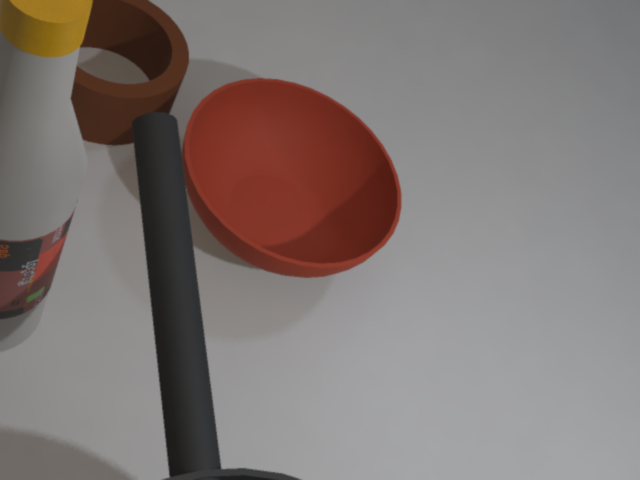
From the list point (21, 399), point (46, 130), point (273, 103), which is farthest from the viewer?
point (273, 103)

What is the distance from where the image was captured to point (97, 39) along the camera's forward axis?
59.3 cm

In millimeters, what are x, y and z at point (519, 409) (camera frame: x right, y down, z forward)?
(137, 117, 576)

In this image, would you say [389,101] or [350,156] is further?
[389,101]

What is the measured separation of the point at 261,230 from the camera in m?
0.565

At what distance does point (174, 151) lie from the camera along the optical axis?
393 millimetres

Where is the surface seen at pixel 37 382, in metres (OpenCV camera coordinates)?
(-0.153, 0.077, 0.453)

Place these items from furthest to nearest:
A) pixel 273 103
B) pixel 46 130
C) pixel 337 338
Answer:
pixel 273 103
pixel 337 338
pixel 46 130

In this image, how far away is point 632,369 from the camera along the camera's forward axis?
25.28 inches

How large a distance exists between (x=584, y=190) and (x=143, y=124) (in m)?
0.469

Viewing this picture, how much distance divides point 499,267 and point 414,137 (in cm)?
12.9

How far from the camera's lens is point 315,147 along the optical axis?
1.984ft

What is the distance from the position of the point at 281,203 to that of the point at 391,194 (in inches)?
3.04

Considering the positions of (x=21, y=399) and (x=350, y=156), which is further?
(x=350, y=156)

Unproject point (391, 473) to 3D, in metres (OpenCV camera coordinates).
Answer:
(0.044, 0.142, 0.510)

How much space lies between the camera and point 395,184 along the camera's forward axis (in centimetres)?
56.9

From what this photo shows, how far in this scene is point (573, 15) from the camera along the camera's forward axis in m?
0.898

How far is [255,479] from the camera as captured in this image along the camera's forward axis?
35.3 centimetres

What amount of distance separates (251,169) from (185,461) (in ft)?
0.933

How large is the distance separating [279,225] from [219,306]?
80mm

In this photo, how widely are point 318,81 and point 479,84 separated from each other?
170mm

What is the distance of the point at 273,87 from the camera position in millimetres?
579

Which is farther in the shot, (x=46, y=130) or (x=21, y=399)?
(x=21, y=399)
